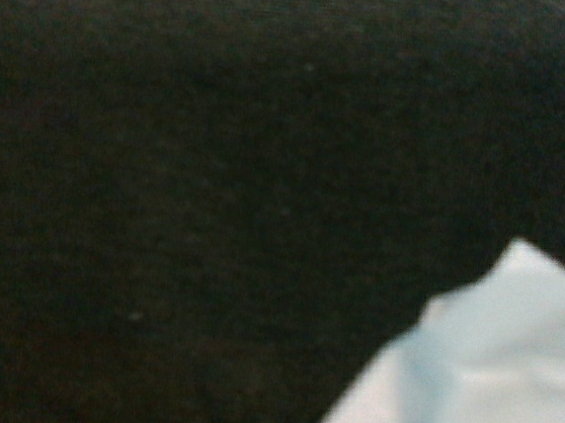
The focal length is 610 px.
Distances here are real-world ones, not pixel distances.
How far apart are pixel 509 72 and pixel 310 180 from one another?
2.4cm

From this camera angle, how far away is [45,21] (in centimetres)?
6.6

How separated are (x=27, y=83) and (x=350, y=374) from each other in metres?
0.046

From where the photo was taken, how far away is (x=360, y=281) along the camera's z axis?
2.58 inches

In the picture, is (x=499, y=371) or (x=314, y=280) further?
(x=314, y=280)

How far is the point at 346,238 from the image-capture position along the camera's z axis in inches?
2.59

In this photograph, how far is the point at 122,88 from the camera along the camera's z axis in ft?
0.216

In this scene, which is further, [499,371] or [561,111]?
[561,111]

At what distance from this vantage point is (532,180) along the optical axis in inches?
2.59

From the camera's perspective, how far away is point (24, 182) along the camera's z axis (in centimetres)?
6.6

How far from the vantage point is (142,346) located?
0.066 metres

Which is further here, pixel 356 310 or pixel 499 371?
pixel 356 310

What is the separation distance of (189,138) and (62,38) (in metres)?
0.017

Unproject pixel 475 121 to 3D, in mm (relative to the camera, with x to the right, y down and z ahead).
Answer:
(20, -9, 66)

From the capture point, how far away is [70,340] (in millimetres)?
65

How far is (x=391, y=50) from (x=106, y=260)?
0.038 meters

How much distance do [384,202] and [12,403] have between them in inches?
1.77

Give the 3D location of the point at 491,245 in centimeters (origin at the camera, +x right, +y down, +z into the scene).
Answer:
(2.2, 0.4, 6.6)

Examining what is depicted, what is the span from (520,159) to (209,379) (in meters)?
0.040

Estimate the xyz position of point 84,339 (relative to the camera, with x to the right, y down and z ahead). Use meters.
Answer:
(-0.021, 0.014, 0.065)

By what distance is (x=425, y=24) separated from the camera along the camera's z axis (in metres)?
0.066
